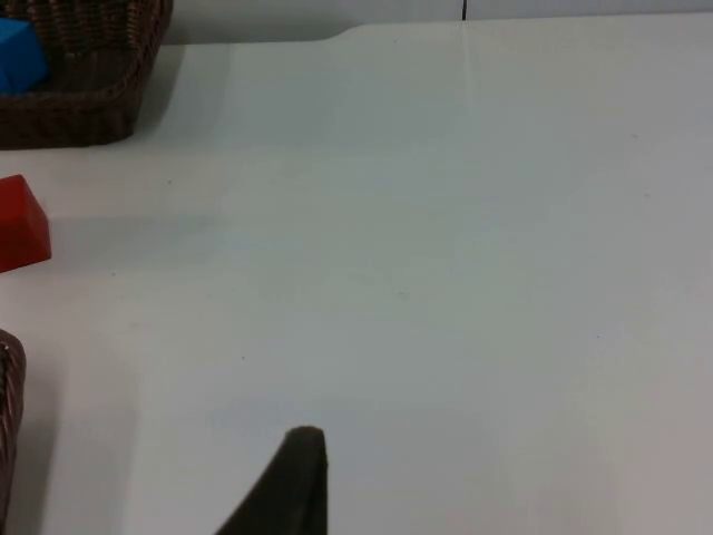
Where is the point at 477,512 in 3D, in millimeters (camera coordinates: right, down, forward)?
(70, 129, 390)

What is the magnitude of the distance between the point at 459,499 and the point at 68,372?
0.273 meters

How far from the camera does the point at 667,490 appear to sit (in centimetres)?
39.3

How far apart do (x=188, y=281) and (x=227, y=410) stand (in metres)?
0.120

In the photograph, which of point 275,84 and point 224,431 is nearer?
point 224,431

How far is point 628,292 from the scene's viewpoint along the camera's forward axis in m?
0.486

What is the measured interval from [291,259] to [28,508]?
24.0 cm

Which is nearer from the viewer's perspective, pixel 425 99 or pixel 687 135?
pixel 687 135

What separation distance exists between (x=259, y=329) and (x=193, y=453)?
99 millimetres

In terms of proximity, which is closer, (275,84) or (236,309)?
(236,309)

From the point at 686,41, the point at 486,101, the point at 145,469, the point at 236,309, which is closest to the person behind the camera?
the point at 145,469

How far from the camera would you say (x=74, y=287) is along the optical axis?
0.515 meters

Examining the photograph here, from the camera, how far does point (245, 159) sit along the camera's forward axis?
601 millimetres

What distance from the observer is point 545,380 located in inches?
17.45

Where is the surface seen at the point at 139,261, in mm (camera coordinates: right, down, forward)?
(-167, -20, 528)

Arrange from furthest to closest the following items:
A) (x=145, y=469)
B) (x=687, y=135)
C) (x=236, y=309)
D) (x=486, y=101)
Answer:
(x=486, y=101), (x=687, y=135), (x=236, y=309), (x=145, y=469)

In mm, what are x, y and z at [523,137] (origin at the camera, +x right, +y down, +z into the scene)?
(148, -131, 601)

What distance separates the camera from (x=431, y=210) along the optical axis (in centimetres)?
54.9

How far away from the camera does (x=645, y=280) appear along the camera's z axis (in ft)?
1.615

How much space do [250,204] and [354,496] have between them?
0.876 ft

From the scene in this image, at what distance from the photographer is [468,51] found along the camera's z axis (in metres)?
0.690

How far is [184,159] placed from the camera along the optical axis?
60.5cm

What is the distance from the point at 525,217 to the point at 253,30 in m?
0.385
